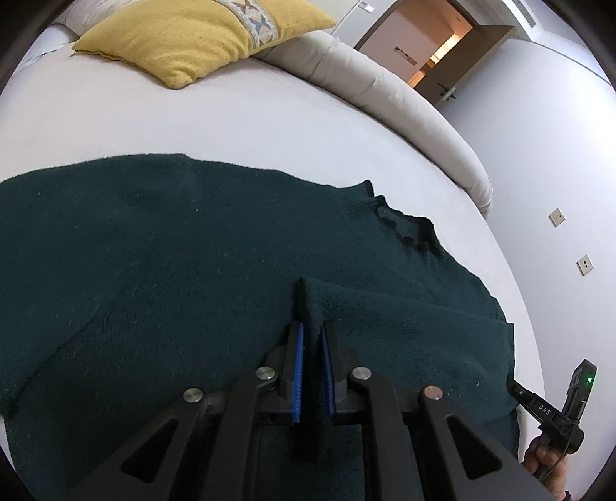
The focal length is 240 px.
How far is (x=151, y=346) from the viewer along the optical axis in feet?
0.241

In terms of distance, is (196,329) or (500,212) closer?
(196,329)

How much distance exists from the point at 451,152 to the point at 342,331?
617 millimetres

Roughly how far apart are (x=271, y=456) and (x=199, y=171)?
0.149 meters

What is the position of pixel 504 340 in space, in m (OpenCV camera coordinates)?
(0.241, 0.090, 0.204)

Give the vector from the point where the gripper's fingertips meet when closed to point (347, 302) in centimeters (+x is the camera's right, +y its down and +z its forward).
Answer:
(2.3, -1.4, 0.1)

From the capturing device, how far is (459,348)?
0.544ft

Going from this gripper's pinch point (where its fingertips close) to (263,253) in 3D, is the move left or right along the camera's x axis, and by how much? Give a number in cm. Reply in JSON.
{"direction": "left", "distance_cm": 2.3}

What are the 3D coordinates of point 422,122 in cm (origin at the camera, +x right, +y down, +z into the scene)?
(27.4, -34.5, 44.4)

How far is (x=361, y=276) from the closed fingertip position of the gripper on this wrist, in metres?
0.048

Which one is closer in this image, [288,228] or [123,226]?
[123,226]

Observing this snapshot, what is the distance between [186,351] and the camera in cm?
8.1

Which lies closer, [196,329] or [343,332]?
[196,329]

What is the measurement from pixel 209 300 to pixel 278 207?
71 millimetres

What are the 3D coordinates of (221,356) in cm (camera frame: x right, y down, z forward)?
(-3.6, 3.7, 8.9)

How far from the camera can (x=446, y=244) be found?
0.860ft

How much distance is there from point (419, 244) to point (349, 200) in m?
0.083

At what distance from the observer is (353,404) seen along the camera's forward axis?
6.6 centimetres

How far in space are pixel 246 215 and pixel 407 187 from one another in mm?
251

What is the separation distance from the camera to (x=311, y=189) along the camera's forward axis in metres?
0.160

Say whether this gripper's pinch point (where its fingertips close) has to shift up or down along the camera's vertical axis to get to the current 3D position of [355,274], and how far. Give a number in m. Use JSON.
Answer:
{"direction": "up", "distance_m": 0.030}

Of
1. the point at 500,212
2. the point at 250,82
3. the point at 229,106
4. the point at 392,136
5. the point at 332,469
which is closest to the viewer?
the point at 332,469

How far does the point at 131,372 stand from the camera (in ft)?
0.211

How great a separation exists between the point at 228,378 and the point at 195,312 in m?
0.031

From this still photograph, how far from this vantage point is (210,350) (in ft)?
0.286

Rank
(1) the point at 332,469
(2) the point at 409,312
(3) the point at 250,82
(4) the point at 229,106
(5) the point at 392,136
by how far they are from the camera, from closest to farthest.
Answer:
(1) the point at 332,469 → (2) the point at 409,312 → (4) the point at 229,106 → (3) the point at 250,82 → (5) the point at 392,136

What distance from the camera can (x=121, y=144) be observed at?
103 millimetres
